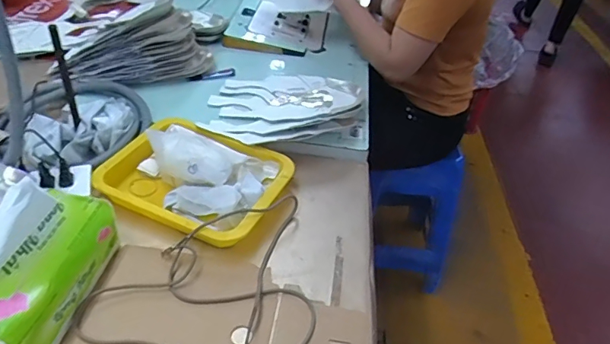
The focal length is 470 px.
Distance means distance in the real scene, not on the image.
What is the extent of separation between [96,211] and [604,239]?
183.9 cm

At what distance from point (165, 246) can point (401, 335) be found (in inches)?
35.83

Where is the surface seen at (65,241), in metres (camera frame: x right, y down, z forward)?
(-0.265, 0.077, 0.518)

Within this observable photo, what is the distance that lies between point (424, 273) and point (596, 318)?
77.6 cm

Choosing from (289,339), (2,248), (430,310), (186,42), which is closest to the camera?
(2,248)

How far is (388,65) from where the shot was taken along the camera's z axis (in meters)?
0.988

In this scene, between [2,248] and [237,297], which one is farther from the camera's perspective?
[237,297]

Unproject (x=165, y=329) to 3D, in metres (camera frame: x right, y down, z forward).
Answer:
(-0.160, 0.181, 0.536)

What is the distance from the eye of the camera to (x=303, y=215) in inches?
27.66

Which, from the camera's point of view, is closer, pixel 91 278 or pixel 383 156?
pixel 91 278

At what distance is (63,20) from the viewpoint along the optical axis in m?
1.112

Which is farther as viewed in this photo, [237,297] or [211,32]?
[211,32]

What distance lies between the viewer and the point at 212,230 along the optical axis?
24.19 inches

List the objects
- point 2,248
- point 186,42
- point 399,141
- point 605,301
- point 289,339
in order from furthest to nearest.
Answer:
point 605,301 > point 399,141 > point 186,42 > point 289,339 > point 2,248

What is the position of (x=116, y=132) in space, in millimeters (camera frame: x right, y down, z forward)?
(-298, -63, 740)

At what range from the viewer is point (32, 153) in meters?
0.722

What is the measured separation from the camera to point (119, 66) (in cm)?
83.0

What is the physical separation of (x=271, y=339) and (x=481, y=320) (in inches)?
41.13

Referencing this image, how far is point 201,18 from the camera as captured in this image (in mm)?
1081

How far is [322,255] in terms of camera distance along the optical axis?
25.42 inches

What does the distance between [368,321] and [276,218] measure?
0.677 feet

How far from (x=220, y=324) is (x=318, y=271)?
5.70 inches

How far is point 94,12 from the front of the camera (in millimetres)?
1206
